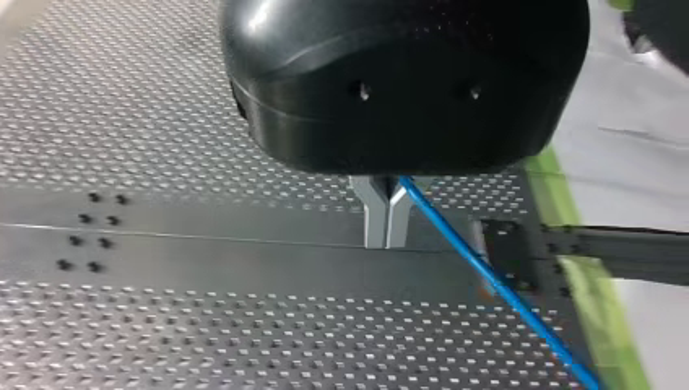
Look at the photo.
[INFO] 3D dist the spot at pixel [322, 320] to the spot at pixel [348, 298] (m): 0.04
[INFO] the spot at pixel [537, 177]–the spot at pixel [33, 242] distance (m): 0.60
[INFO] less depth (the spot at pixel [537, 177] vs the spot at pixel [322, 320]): spot at pixel [322, 320]
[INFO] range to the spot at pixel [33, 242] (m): 0.51
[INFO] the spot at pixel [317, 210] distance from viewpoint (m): 0.58
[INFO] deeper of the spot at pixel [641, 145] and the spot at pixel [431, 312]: spot at pixel [641, 145]
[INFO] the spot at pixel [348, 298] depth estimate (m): 0.51
